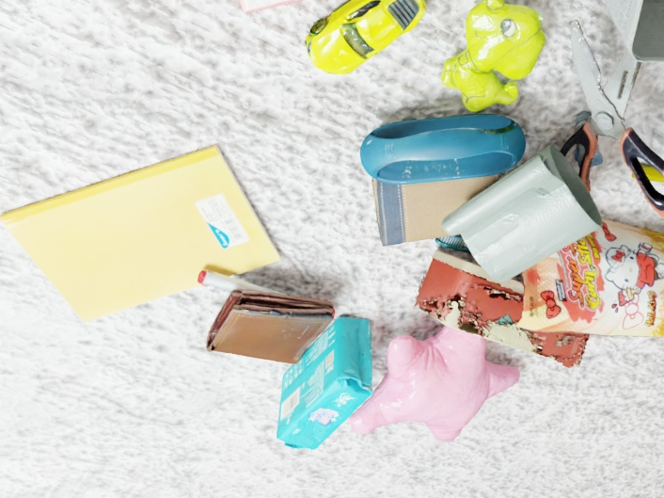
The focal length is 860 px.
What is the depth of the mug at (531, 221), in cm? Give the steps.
Edge pixels: (472, 256), (581, 181)
Physical size ≈ 11.4 cm
Size in pixels = √((581 - 472)² + (256 - 181)²) = 132 px
Depth = focal length · physical size / size in pixels = 860 · 11.4 / 132 = 74.3 cm
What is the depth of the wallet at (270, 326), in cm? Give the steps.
Edge pixels: (217, 314), (323, 332)
Physical size ≈ 10.6 cm
Size in pixels = √((323 - 217)² + (332 - 314)²) = 108 px
Depth = focal length · physical size / size in pixels = 860 · 10.6 / 108 = 84.4 cm
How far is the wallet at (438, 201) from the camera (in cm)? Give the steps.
Edge pixels: (372, 183), (498, 178)
Physical size ≈ 11.7 cm
Size in pixels = √((498 - 372)² + (183 - 178)²) = 126 px
Depth = focal length · physical size / size in pixels = 860 · 11.7 / 126 = 79.9 cm
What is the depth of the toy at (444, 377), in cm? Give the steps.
Edge pixels: (348, 422), (519, 372)
Physical size ≈ 19.2 cm
Size in pixels = √((519 - 348)² + (422 - 372)²) = 178 px
Depth = focal length · physical size / size in pixels = 860 · 19.2 / 178 = 92.8 cm
